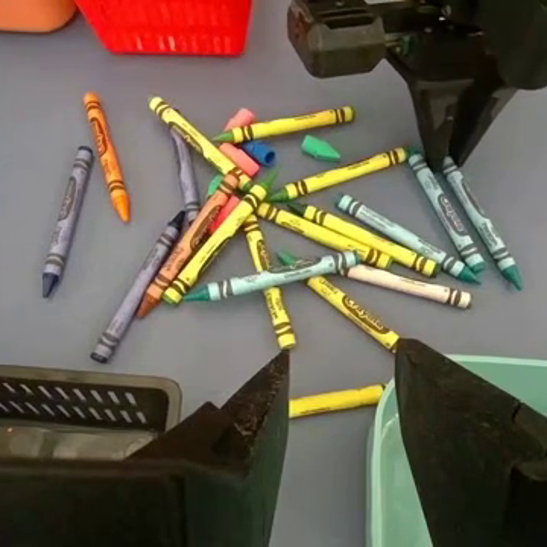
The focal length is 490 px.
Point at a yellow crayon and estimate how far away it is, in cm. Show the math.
Pixel: (286, 219)
Opposite edges: (259, 208), (389, 264)
Size in the image = √((389 - 259)² + (264 - 208)²) = 142 px
Real size ≈ 7.7 cm
Depth = focal length · real size / size in the image = 490 · 7.7 / 142 = 26.6 cm
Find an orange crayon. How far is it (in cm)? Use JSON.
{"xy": [93, 107], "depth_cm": 29.4}
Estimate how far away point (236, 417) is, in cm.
7.0
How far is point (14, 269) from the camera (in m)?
0.258
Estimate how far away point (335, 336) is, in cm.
25.4
